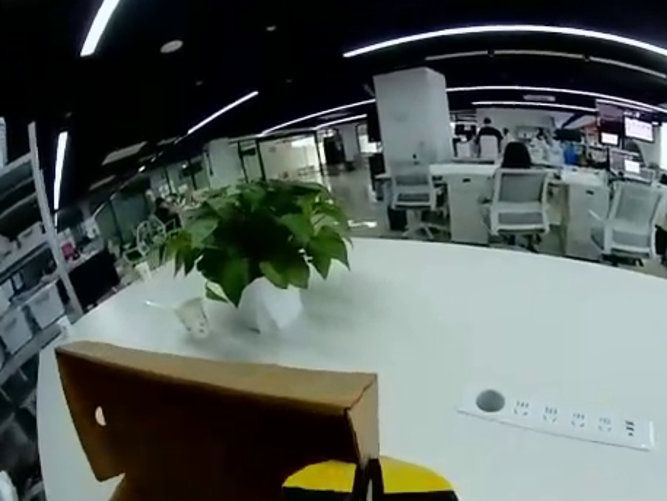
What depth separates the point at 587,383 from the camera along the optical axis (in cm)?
30.1

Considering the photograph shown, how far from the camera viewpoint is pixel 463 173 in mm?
2780

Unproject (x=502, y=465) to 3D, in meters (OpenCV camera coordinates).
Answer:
(0.185, 0.228, 0.239)

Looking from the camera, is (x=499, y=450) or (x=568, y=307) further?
(x=568, y=307)

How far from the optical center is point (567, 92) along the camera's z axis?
4.058m

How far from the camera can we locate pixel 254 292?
577 mm

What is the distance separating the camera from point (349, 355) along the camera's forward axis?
497 mm

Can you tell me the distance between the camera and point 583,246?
2.082 m

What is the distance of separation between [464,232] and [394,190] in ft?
2.925

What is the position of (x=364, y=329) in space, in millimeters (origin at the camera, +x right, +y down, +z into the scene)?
(57, 148, 563)

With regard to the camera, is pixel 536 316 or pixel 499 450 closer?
pixel 499 450

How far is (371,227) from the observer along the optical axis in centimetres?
416.3

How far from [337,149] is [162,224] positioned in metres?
3.479

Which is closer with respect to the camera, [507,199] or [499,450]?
[499,450]

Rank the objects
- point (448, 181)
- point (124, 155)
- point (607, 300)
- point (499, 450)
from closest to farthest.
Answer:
point (499, 450), point (607, 300), point (448, 181), point (124, 155)

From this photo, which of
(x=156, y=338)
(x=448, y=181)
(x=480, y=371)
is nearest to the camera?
(x=480, y=371)

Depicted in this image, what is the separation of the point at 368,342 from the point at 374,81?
5457 millimetres

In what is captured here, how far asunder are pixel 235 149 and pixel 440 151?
378.2 cm

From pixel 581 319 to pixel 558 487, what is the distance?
0.372m

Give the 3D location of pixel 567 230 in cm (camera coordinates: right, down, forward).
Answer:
(204.1, -29.7, 218.8)

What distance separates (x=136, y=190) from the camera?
4882 mm

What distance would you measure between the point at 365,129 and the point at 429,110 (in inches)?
51.62

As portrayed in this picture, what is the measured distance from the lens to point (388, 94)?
4.853 m
